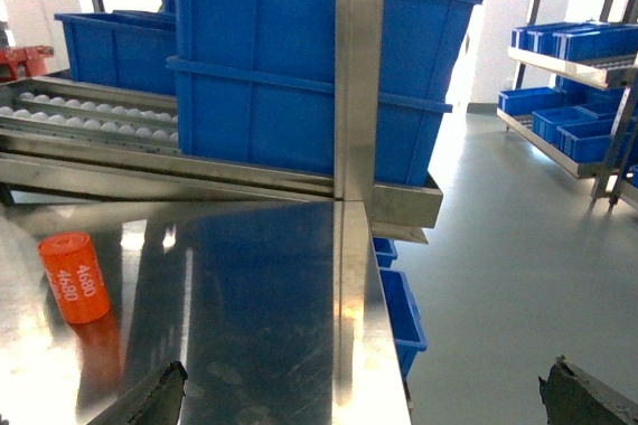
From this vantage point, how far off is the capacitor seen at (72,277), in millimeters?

430 millimeters

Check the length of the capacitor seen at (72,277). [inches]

3.7 inches

